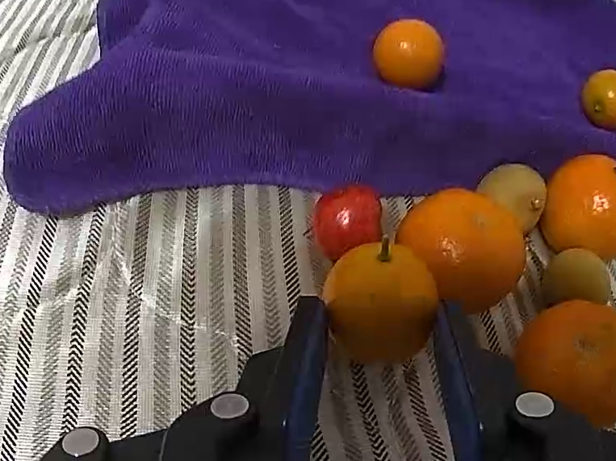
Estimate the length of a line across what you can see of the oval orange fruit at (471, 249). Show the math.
Real size ≈ 3.9 cm
Edges: (429, 196), (507, 294)
Size in the image = √((507 - 429)² + (294 - 196)²) = 125 px
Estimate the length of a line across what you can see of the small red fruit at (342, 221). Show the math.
Real size ≈ 2.2 cm
Edges: (314, 235), (380, 204)
Size in the image = √((380 - 314)² + (235 - 204)²) = 73 px
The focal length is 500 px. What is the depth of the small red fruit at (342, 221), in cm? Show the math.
Depth = focal length × real size / size in the image = 500 × 2.2 / 73 = 15.1 cm
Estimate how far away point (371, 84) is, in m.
0.162
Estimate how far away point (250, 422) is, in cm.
7.4
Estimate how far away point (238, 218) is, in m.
0.157
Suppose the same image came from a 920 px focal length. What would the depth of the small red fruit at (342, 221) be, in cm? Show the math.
Depth = focal length × real size / size in the image = 920 × 2.2 / 73 = 27.7 cm
